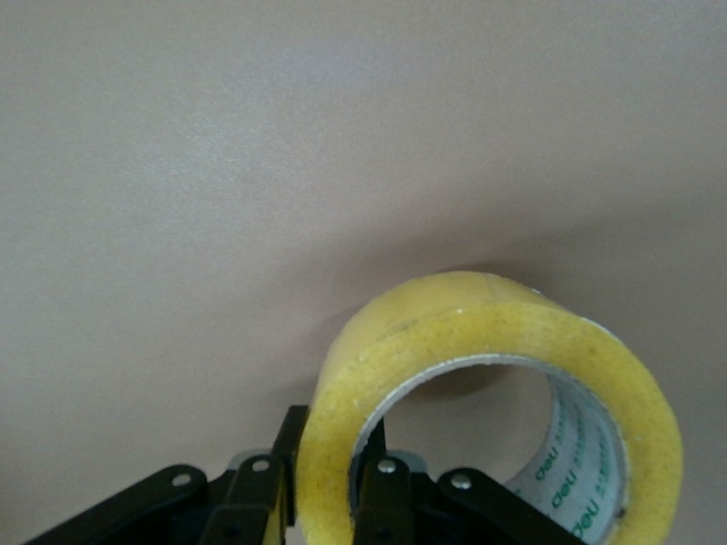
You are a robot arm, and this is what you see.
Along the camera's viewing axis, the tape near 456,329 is 11.5 cm out.
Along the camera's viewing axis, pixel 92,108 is 18.6 cm out.
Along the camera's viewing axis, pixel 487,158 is 18.7 cm out.
